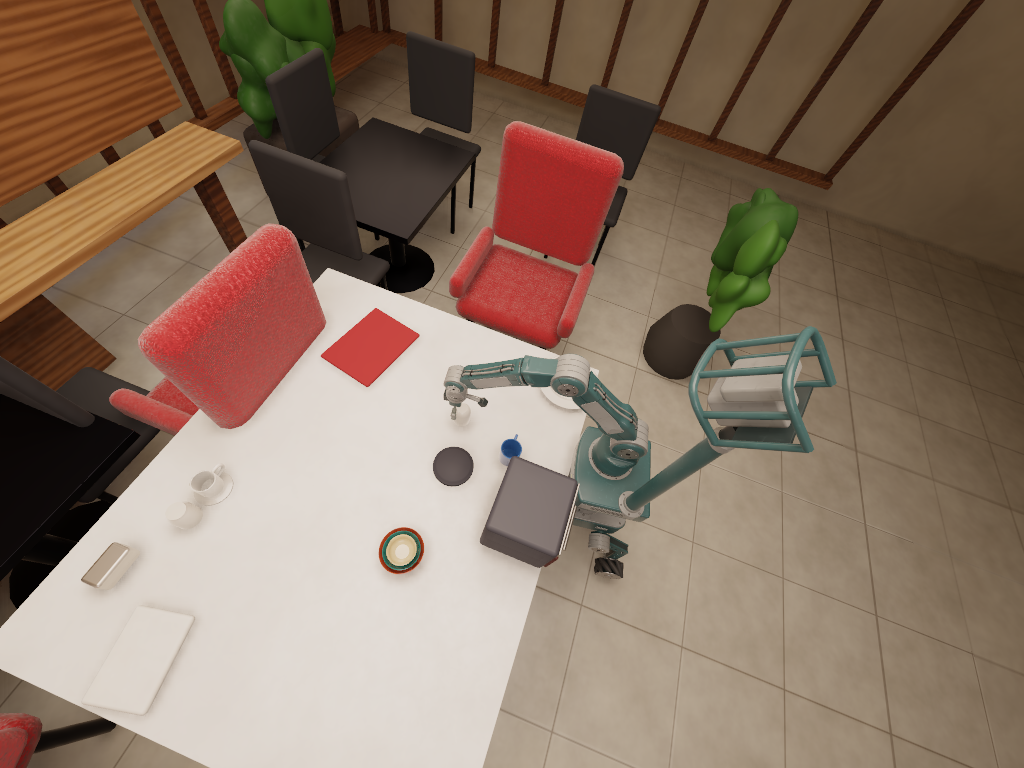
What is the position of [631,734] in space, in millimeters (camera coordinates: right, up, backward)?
(507, -1486, -1757)

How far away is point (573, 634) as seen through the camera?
1918 millimetres

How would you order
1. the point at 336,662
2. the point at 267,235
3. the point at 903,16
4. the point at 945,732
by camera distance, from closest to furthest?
the point at 336,662 → the point at 267,235 → the point at 945,732 → the point at 903,16

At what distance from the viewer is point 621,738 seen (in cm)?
174.5

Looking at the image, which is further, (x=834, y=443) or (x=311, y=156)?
(x=834, y=443)

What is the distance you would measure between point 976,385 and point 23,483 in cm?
541.6

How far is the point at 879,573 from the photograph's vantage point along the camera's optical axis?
2.282 metres

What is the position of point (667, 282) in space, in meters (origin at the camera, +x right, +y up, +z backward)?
(1.230, 0.803, -3.276)

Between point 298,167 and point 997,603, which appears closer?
point 298,167

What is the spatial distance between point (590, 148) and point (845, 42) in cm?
284.7

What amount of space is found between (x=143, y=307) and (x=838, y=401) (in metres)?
4.543

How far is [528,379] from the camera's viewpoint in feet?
3.692

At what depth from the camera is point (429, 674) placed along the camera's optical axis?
1157 mm

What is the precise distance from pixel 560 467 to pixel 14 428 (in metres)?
1.830

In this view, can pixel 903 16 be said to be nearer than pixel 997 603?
No

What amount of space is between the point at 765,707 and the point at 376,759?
178.1 cm

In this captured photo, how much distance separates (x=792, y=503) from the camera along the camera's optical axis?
2.428 m

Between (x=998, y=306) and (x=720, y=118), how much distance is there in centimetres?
304.2

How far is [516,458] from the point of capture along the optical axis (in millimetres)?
1270

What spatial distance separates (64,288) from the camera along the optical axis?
8.125ft

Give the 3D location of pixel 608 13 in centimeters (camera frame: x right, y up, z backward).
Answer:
(82.9, 318.3, -355.8)

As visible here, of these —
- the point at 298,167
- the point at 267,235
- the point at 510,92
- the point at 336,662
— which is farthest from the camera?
the point at 510,92

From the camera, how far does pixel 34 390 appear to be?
1.209 metres
